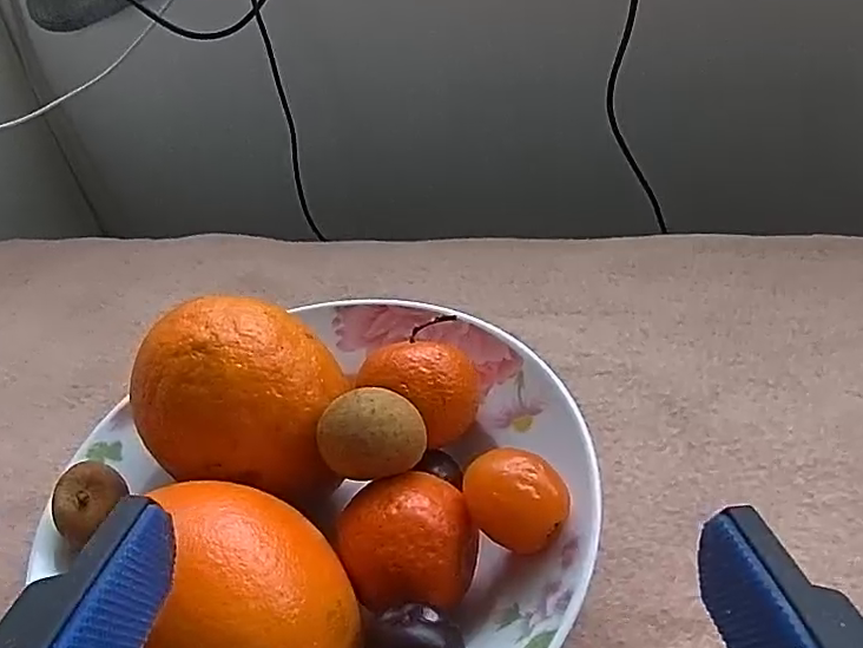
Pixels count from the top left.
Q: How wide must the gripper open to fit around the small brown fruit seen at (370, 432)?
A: 2.8 cm.
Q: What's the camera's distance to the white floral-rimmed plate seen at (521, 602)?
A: 17.0 cm.
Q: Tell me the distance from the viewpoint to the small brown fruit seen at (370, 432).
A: 18.1 cm.
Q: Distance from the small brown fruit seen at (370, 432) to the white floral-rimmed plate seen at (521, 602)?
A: 5.8 cm.
